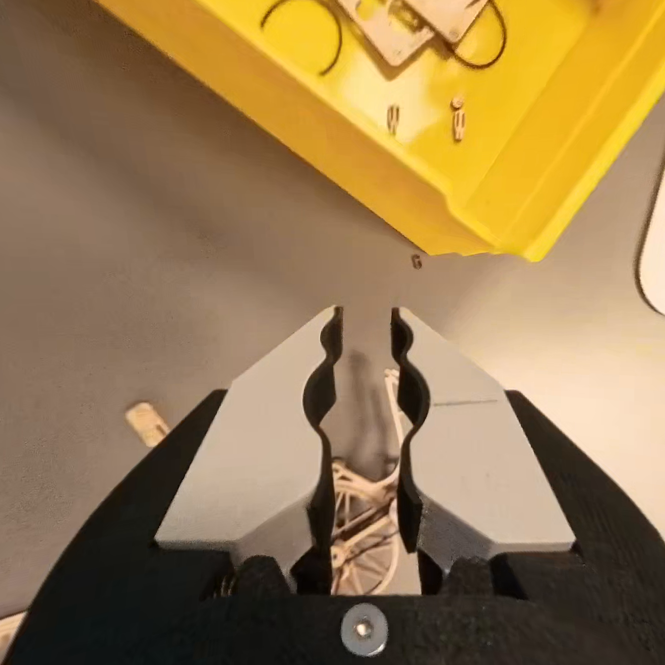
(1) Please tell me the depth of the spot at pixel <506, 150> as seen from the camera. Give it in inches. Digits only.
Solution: 8.3
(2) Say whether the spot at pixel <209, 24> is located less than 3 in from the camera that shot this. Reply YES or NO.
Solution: NO
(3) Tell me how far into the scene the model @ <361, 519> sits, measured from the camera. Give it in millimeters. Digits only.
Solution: 204
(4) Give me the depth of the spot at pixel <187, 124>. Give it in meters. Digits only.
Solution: 0.213
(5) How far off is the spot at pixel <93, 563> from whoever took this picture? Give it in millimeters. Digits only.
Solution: 64
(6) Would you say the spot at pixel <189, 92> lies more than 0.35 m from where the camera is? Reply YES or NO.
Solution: NO
